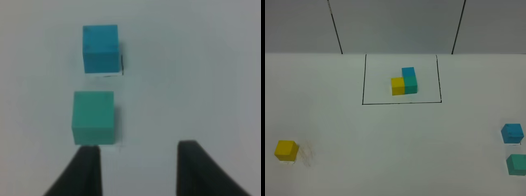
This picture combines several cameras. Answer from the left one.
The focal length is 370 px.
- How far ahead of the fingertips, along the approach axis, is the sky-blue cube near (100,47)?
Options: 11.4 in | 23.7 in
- 11.4 in
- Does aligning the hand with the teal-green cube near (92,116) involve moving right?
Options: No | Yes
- No
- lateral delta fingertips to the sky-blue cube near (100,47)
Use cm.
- 1.9 cm left
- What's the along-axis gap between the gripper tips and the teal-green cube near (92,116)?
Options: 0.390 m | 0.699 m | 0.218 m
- 0.218 m
